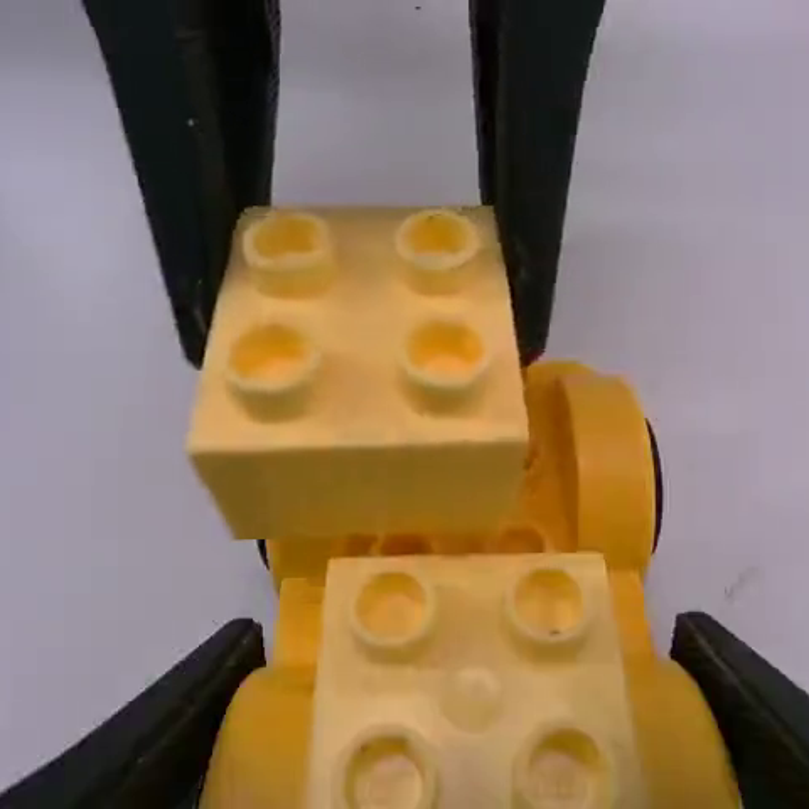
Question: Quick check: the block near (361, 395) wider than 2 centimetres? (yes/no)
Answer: Yes.

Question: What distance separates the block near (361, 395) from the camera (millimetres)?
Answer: Depth: 65 millimetres.

